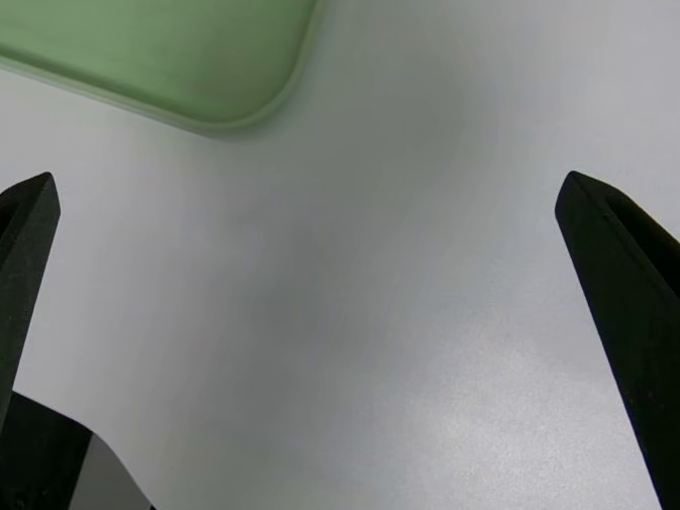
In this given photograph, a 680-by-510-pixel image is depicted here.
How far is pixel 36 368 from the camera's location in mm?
285

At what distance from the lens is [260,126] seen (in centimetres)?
26.4

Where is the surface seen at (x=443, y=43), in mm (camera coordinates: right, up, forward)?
(38, 81, 253)

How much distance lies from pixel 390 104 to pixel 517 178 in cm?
5.5

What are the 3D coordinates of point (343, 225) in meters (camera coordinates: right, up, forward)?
(0.000, 0.012, 0.263)

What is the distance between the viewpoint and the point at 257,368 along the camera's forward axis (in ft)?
0.89

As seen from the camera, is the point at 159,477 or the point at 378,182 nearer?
the point at 378,182

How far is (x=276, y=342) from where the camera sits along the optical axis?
0.887ft

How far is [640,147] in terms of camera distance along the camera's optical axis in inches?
9.79

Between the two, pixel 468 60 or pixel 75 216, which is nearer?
pixel 468 60

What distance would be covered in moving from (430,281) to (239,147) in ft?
0.30

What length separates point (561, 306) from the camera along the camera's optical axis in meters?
0.26

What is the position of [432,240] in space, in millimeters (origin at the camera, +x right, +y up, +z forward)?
(35, 6, 260)

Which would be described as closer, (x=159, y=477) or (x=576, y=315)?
(x=576, y=315)

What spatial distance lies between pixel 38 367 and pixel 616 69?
0.27m

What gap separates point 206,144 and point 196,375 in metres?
0.10

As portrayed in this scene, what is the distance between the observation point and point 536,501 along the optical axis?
26.2 centimetres

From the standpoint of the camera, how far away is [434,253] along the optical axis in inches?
10.23

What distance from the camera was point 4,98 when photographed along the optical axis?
0.28 metres

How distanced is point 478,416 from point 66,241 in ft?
0.61

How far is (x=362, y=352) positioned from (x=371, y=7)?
5.35 inches
